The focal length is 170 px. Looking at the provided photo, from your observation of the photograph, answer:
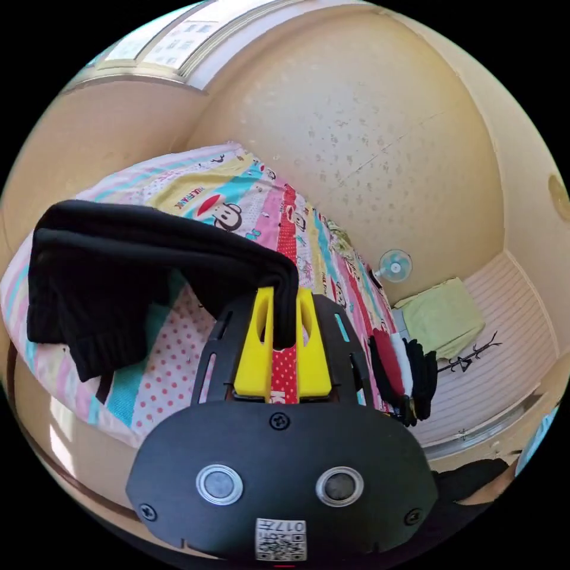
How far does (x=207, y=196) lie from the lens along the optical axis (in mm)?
543

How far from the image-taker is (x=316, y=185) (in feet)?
4.48

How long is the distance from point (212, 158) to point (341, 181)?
1.14 meters

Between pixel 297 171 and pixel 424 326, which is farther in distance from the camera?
pixel 424 326

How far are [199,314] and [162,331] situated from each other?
95mm

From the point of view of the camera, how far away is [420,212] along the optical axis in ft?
4.50

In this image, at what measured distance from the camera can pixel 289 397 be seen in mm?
381

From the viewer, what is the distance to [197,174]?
0.54 m

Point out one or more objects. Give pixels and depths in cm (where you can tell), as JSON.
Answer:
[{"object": "black long pants", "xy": [148, 260]}, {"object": "bedsheet", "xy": [285, 214], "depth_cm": 96.0}]

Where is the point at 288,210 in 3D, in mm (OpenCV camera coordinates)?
(5, -535, 1031)

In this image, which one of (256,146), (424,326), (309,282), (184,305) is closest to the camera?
(184,305)

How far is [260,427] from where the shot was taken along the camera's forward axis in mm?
45

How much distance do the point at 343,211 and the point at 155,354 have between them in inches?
69.40

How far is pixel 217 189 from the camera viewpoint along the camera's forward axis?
611 millimetres

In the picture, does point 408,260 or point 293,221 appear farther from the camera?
point 408,260

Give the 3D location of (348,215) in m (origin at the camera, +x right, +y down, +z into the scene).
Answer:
(0.619, -0.771, 1.541)

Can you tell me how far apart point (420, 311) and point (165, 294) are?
2941mm

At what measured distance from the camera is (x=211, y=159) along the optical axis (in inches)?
26.79
